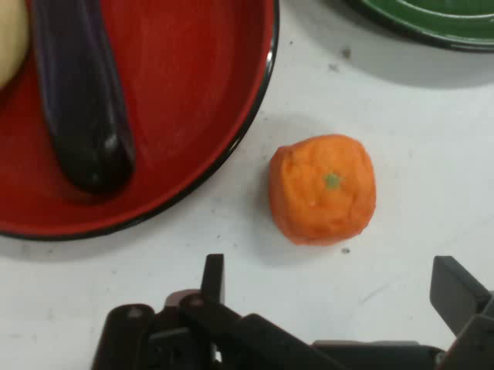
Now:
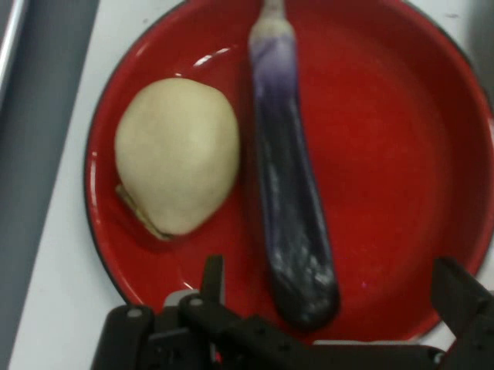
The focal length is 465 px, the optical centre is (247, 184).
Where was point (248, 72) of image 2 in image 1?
out of view
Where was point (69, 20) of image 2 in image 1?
out of view
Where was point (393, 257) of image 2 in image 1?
[193, 123]
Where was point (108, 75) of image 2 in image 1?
out of view
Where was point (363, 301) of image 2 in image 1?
[164, 167]
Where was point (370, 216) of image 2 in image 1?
[170, 84]
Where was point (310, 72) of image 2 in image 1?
out of view
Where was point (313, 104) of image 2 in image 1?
out of view
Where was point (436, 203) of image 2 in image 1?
[231, 65]
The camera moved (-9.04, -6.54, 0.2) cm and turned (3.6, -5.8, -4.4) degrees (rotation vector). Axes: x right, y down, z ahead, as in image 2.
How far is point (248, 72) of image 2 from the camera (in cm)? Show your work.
In image 1: out of view, so can't triangulate
Depth ≈ 31.7 cm
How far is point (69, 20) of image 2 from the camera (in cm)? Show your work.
In image 1: out of view, so can't triangulate
Depth ≈ 35.2 cm
